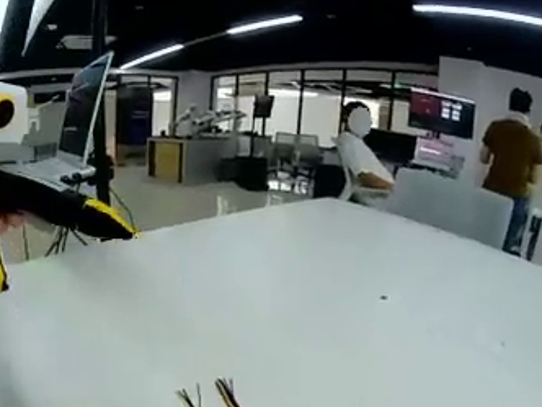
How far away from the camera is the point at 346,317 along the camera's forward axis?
44.5cm

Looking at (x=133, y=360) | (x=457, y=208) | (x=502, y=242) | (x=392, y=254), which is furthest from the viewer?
(x=457, y=208)

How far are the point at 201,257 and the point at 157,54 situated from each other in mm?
5888

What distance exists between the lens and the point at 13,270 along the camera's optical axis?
486mm

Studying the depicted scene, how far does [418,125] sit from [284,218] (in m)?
2.643

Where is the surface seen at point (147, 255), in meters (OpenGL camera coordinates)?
(-0.224, -0.091, -0.597)

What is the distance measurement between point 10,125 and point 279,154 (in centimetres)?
546.4

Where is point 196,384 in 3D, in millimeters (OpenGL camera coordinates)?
(-70, -173, -293)

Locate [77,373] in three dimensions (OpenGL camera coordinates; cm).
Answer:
(-19.7, -16.6, -27.9)

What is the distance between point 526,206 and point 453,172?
3.928 feet

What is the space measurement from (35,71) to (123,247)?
622.8cm

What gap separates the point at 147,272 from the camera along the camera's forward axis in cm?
53.2

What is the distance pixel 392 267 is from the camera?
0.638 meters

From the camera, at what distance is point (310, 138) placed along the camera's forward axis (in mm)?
5720

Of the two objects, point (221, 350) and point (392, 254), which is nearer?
point (221, 350)

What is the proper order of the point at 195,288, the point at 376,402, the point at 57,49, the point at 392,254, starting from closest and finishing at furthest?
the point at 376,402
the point at 195,288
the point at 392,254
the point at 57,49

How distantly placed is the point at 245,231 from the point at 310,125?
545.5 cm

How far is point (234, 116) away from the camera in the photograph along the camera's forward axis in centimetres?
557.9

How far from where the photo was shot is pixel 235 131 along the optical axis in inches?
215.73

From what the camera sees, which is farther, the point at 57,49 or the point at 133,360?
the point at 57,49

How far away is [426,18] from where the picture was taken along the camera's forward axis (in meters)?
3.989

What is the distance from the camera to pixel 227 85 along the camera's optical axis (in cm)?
608.9

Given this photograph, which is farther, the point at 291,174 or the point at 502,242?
the point at 291,174
